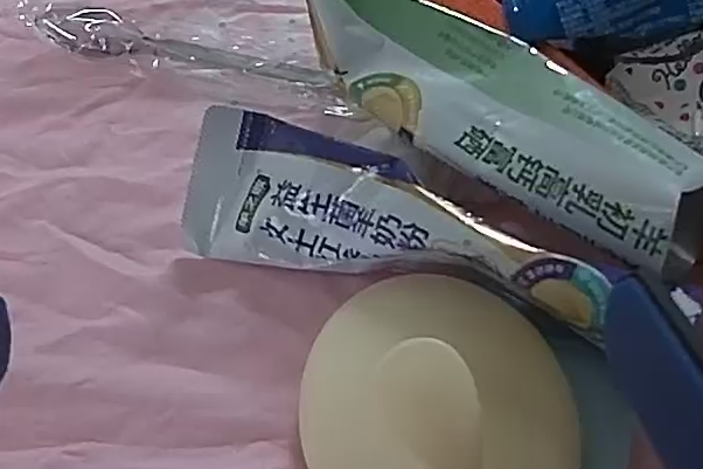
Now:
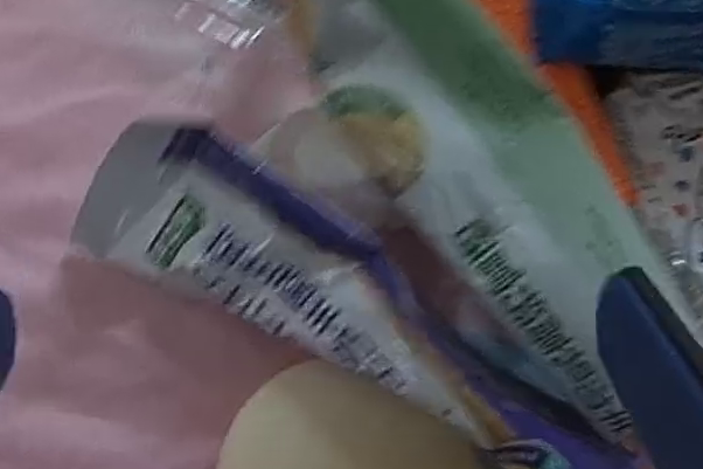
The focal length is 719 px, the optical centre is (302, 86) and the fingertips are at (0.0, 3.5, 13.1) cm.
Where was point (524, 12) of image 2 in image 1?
[498, 20]
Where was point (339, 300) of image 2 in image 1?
[370, 201]
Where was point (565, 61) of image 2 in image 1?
[544, 41]
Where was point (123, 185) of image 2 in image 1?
[209, 180]
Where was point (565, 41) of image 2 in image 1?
[536, 26]
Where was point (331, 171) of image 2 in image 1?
[368, 139]
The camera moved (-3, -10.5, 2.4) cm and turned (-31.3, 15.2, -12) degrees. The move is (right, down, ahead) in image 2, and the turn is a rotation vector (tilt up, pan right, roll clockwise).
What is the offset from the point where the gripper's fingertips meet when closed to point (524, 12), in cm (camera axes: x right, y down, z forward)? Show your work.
In image 1: (498, 20)
Lens distortion: small
Corrected for the turn = (498, 20) rotated by (31.3, -15.2, 12) degrees = (377, -398)
Shift in y = -398 - 12 = -410 px
Pixels from centre = -398 - 86 = -484 px
Depth = (focal length * move down - pixels from centre * move ahead) / shift = (719 * (-10.5) - (-484) * 2.4) / (-410) = (-7549.5 - (-1161.6)) / (-410) = -6387.9 / (-410) = 15.6 cm
Right of the camera ≈ 5.0 cm
Down from the camera ≈ -1.7 cm
From the fingertips = (right, down, depth) - fingertips = (5.0, -1.7, 15.6) - (0.0, 3.5, 13.1) = (5.0, -5.2, 2.5) cm
If I closed now, would that point be between the fingertips? no
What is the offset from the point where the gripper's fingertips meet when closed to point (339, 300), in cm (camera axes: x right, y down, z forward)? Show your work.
In image 1: (370, 201)
Lens distortion: small
Corrected for the turn = (370, 201) rotated by (31.3, -15.2, 12) degrees = (189, -217)
Shift in y = -217 - 300 = -517 px
Pixels from centre = -217 - 86 = -303 px
Depth = (focal length * move down - pixels from centre * move ahead) / shift = (719 * (-10.5) - (-303) * 2.4) / (-517) = (-7549.5 - (-727.2)) / (-517) = -6822.3 / (-517) = 13.2 cm
Right of the camera ≈ 0.7 cm
Down from the camera ≈ 4.1 cm
From the fingertips = (right, down, depth) - fingertips = (0.7, 4.1, 13.2) - (0.0, 3.5, 13.1) = (0.7, 0.6, 0.1) cm
If I closed now, would that point be between the fingertips? yes
